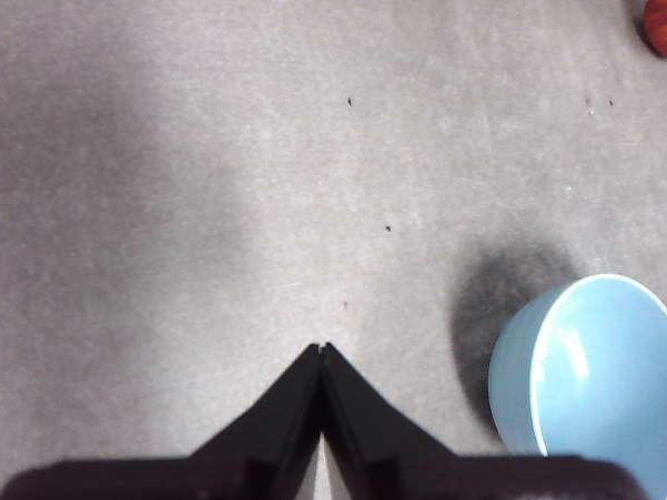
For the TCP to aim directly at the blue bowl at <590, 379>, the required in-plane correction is 168 millimetres right and 111 millimetres down.
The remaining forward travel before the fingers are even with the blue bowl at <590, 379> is 164 millimetres.
